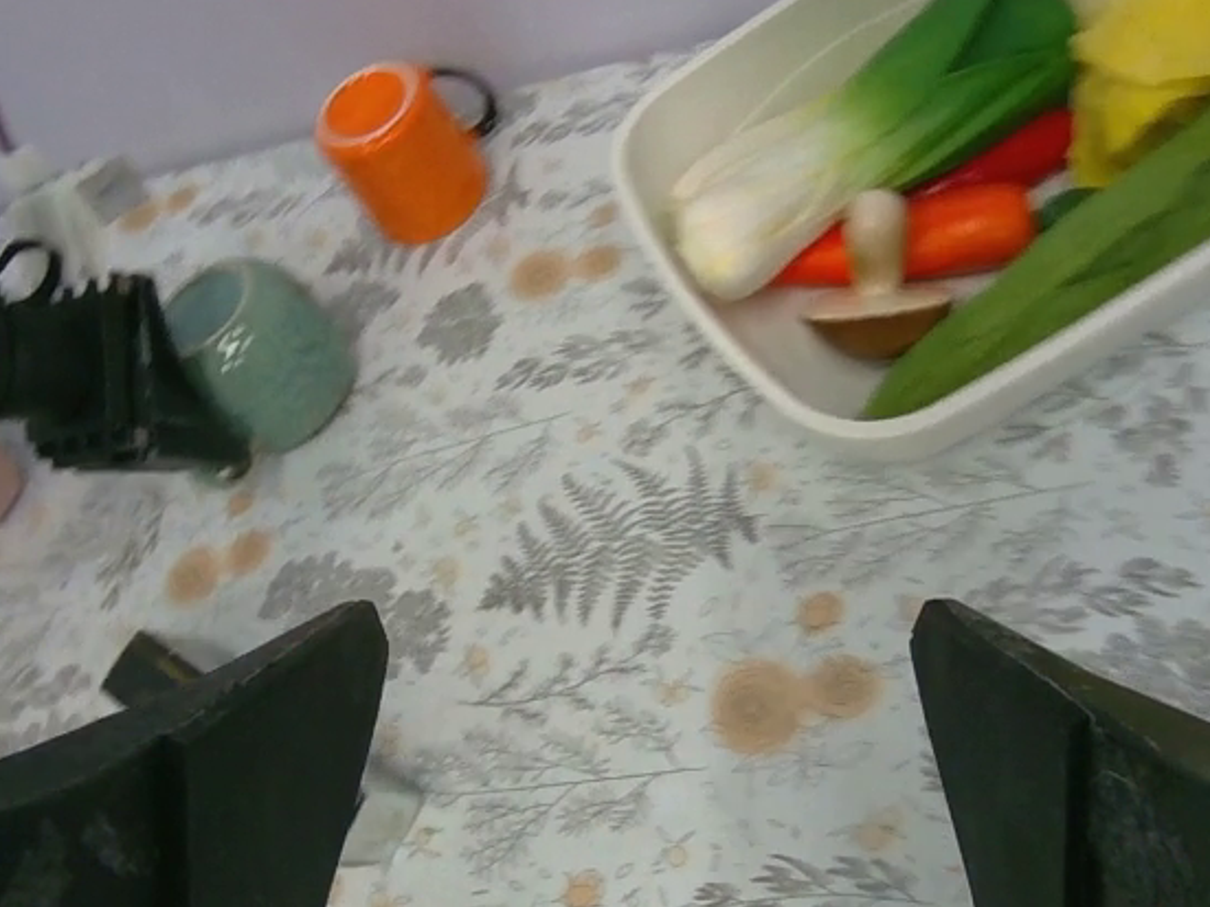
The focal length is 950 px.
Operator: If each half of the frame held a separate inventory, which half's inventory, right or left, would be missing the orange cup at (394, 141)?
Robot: right
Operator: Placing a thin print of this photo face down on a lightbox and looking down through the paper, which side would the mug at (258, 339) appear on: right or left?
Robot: right
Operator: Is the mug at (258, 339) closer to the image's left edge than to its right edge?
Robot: yes
